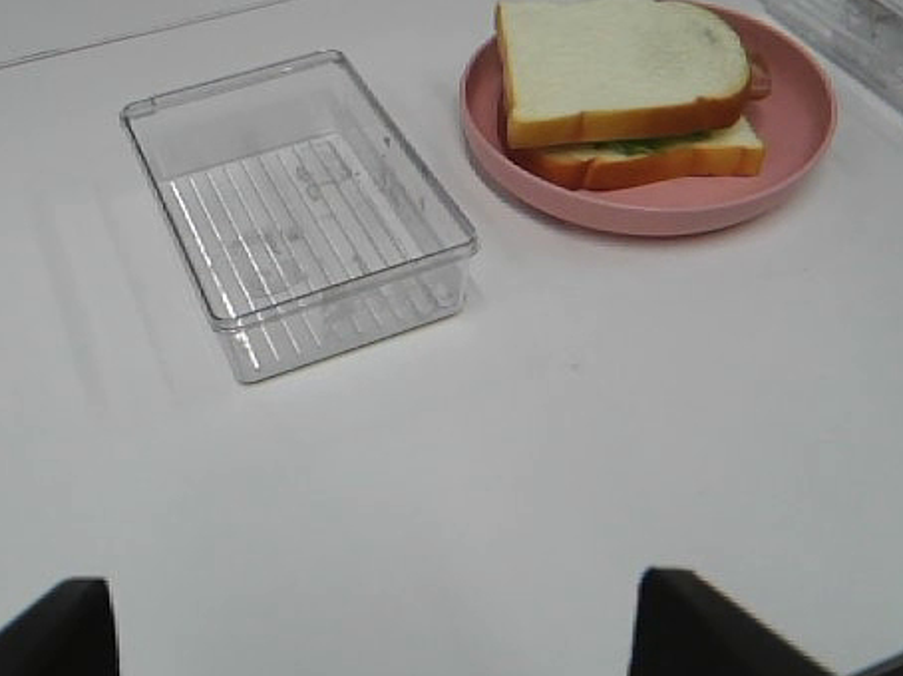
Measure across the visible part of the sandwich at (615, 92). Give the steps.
Actual size ≈ 13.8 cm
Edge pixels: (504, 96), (757, 87)
Size in pixels = √((757 - 504)² + (96 - 87)²) = 253 px
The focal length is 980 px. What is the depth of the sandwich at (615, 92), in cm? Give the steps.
Distance from the camera = focal length × actual size / size in pixels = 980 × 13.8 / 253 = 53.5 cm
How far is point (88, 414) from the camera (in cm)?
46.7
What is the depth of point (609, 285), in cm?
50.8
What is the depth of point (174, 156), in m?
0.57
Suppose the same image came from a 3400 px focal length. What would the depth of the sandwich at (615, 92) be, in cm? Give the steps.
Distance from the camera = focal length × actual size / size in pixels = 3400 × 13.8 / 253 = 185.5 cm
